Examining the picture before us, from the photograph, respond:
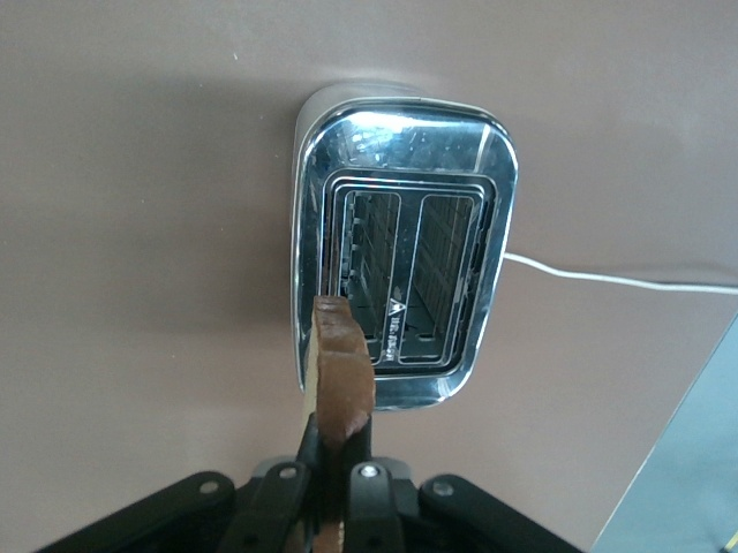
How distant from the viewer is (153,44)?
39.1 cm

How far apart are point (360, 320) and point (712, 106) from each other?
48.3 centimetres

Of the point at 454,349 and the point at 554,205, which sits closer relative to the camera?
the point at 454,349

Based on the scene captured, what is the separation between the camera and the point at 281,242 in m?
0.49

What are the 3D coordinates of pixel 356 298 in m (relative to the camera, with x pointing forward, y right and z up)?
(0.353, -0.012, -0.016)

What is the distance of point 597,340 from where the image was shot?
63.2cm

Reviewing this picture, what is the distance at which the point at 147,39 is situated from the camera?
1.273 ft

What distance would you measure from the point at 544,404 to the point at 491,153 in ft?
1.65

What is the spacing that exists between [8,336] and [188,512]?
0.53m

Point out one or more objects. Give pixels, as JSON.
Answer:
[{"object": "white cord", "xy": [622, 280]}]

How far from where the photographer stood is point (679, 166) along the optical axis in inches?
20.94

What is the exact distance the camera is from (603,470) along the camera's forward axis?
76.8cm

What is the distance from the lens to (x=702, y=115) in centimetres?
50.8

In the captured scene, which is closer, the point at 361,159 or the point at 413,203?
the point at 361,159

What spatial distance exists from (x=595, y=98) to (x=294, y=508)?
0.52 metres

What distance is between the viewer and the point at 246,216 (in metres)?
0.47

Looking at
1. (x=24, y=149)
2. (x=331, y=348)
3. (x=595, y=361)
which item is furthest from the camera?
(x=595, y=361)

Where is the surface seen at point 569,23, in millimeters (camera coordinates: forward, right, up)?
(441, 197, 254)
